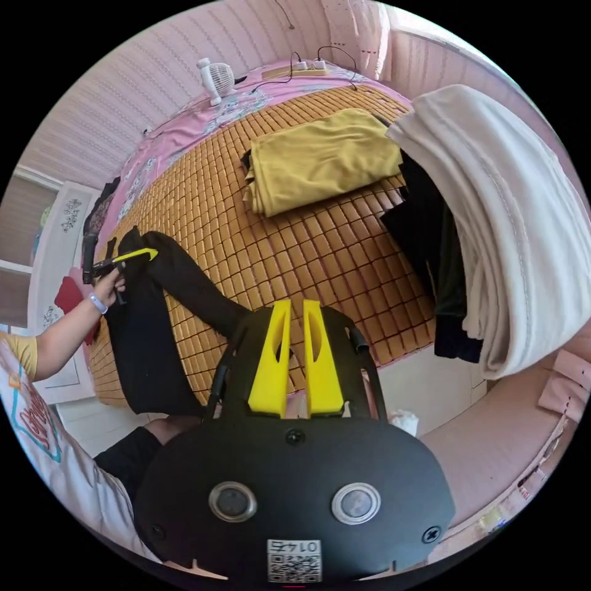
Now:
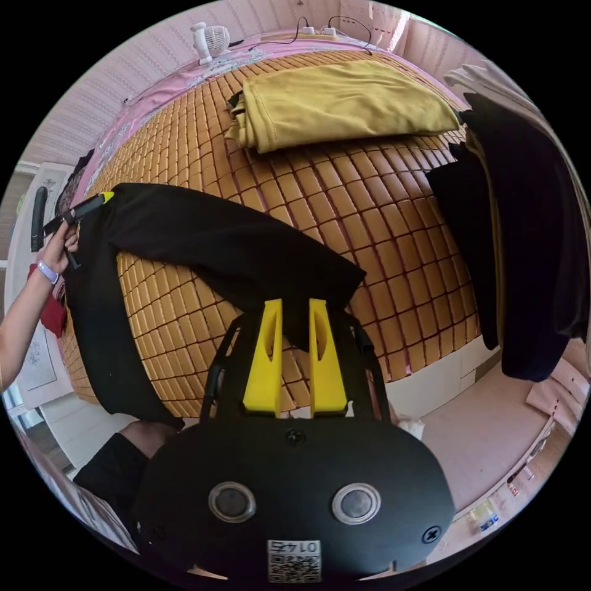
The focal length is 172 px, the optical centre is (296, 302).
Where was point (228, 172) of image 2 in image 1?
[247, 226]
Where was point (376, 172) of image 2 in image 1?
[346, 220]
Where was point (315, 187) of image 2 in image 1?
[305, 236]
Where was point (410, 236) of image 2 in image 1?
[370, 264]
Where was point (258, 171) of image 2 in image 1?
[267, 225]
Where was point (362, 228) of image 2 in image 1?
[335, 263]
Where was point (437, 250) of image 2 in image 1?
[393, 272]
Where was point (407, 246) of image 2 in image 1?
[368, 272]
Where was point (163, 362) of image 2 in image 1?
[199, 359]
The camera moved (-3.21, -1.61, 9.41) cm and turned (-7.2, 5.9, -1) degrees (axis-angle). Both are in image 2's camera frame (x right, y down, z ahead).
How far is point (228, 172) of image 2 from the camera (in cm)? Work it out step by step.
Match in image 1: (247, 226)
Lens distortion: too large to triangulate
Depth ≈ 17.3 cm
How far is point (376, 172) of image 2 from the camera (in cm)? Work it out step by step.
Match in image 1: (346, 220)
Lens distortion: too large to triangulate
Depth ≈ 15.0 cm
